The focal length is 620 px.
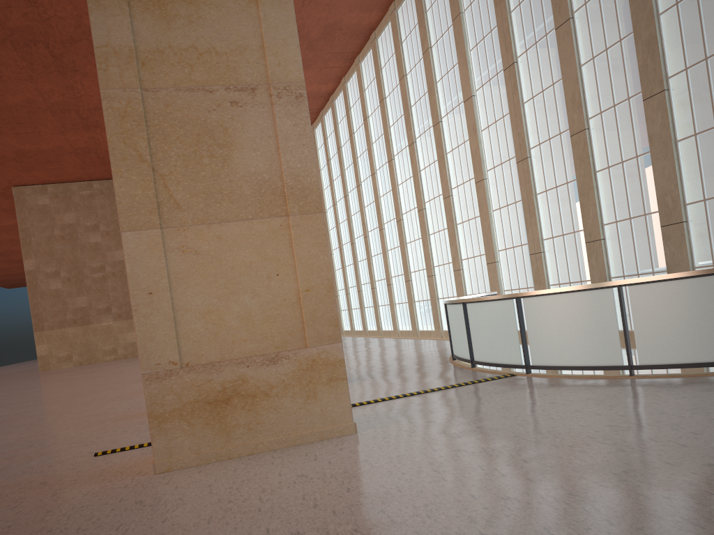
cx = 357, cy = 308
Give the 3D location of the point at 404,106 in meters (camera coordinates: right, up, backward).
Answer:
(2.52, 10.61, -32.53)

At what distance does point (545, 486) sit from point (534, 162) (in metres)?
18.5

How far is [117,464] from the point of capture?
9921 mm

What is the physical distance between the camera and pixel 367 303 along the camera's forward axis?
4396 cm

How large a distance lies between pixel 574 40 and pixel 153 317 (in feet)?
54.5

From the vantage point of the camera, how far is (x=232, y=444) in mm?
9197

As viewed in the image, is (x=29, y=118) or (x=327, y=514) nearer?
(x=327, y=514)

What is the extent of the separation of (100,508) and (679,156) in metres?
15.8

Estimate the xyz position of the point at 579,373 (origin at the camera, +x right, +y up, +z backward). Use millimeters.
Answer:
(7783, -2284, -21623)

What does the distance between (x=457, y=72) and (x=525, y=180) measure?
7082mm

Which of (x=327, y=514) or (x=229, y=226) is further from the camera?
(x=229, y=226)

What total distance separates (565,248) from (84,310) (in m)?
49.8

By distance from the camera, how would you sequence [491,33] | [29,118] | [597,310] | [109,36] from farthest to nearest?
[29,118], [491,33], [597,310], [109,36]

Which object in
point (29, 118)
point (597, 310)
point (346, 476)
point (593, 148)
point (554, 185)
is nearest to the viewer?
point (346, 476)

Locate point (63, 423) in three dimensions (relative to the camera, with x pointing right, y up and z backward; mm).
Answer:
(-7717, -3048, -16202)

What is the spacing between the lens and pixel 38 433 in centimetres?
1501

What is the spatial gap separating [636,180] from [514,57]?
24.8 ft

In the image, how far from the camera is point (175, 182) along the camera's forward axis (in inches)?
359

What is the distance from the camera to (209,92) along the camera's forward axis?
9316 mm

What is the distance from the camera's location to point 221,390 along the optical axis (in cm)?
918

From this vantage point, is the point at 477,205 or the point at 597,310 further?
the point at 477,205

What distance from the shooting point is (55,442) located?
43.2ft

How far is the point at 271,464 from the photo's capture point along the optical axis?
332 inches
